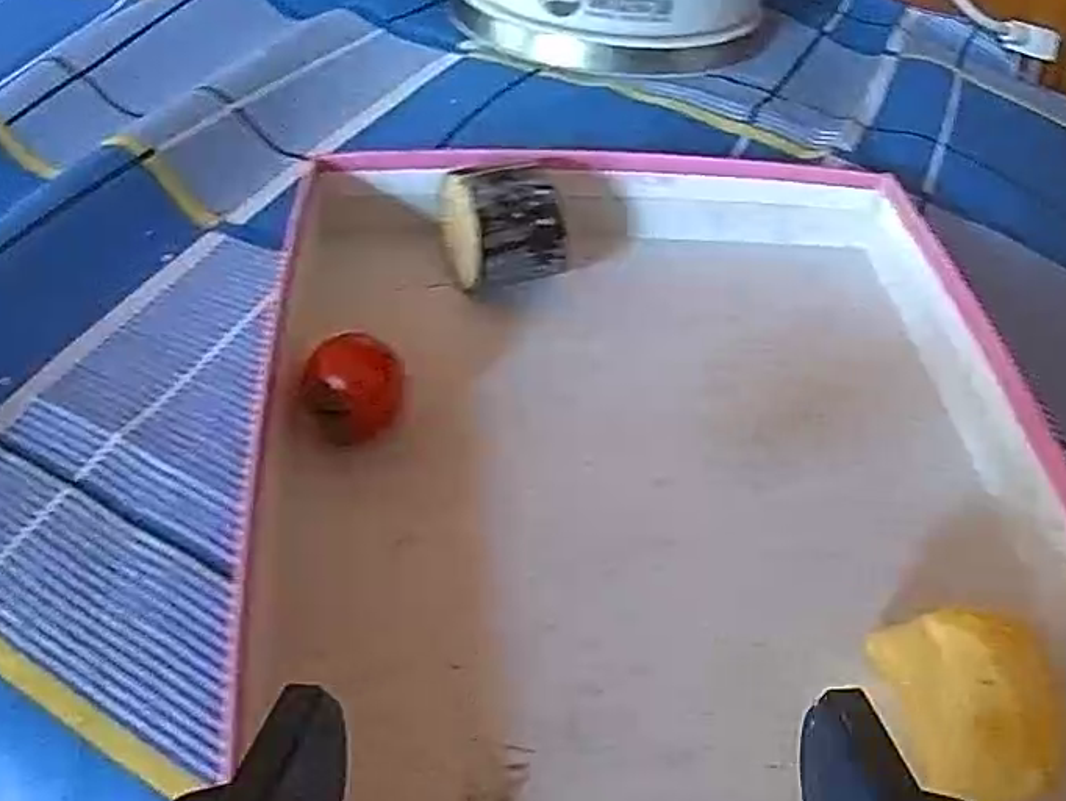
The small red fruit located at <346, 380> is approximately 0.025 m in width.
